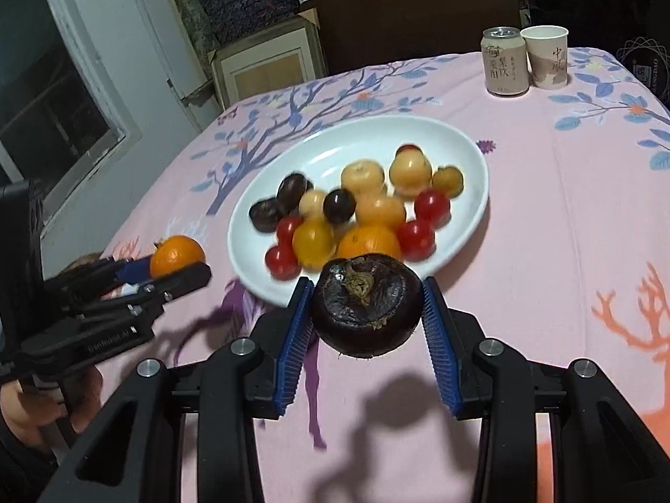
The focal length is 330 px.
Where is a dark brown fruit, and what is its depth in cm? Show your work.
Position in the image: (367, 300)
Edges: (316, 288), (417, 322)
Apparent span = √((417 - 316)² + (322 - 288)²) = 107 px
Physical span ≈ 3.7 cm
Depth = focal length × physical span / apparent span = 330 × 3.7 / 107 = 11.4 cm
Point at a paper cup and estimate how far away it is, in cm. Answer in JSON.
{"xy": [546, 45], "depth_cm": 35.2}
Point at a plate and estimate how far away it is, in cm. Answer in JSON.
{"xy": [327, 152], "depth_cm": 39.4}
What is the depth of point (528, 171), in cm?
29.8
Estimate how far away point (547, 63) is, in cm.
37.2
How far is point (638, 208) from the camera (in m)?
0.214
